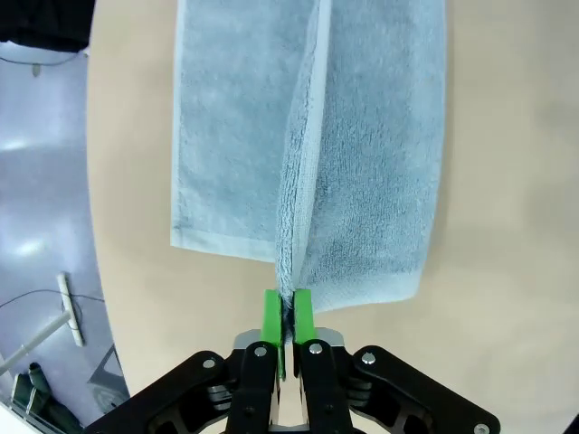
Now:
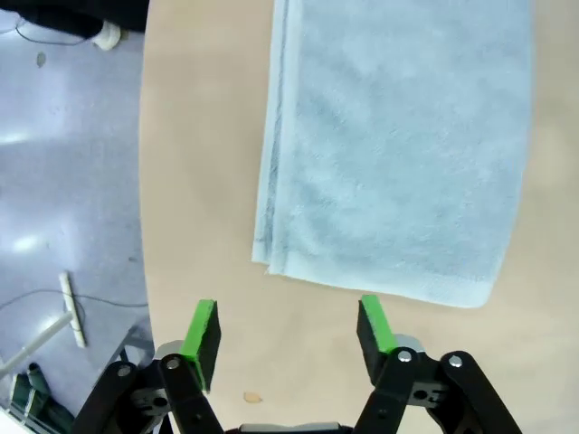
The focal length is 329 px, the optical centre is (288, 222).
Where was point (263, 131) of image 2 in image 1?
[171, 138]
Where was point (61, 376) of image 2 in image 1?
[61, 375]
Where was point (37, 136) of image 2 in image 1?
[34, 142]
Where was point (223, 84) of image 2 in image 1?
[142, 102]
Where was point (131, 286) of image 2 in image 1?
hidden
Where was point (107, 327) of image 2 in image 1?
[103, 326]
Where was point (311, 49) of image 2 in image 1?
[203, 67]
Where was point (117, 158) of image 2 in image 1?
hidden
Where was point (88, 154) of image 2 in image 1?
[82, 159]
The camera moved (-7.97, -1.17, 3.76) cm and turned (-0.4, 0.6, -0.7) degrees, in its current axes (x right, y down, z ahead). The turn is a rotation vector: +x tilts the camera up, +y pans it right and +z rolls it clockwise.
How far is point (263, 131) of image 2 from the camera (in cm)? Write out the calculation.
Same point in image 1: (171, 138)
Lens distortion: too large to triangulate
Depth ≈ 20.9 cm
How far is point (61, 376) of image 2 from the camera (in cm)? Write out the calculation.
Same point in image 1: (61, 375)
Lens distortion: too large to triangulate
Depth ≈ 183.0 cm
